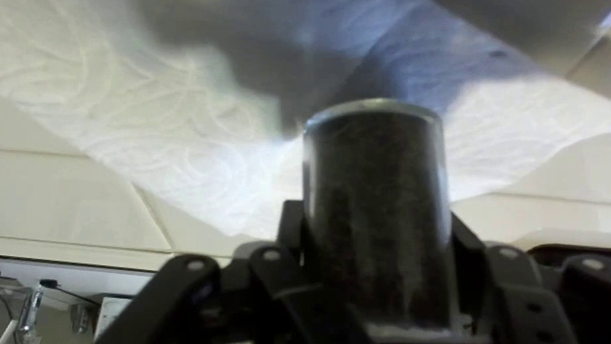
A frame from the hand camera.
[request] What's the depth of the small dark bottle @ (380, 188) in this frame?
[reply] 12.9 cm
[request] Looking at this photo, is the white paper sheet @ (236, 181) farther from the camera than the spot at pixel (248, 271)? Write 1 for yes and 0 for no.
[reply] 1
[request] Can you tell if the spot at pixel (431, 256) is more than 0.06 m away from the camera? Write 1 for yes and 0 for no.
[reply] 1
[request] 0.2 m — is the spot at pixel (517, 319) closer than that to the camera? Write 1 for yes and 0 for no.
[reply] 1
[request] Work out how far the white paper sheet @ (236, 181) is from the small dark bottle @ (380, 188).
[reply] 9.3 cm
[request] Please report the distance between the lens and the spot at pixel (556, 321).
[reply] 9.4 cm
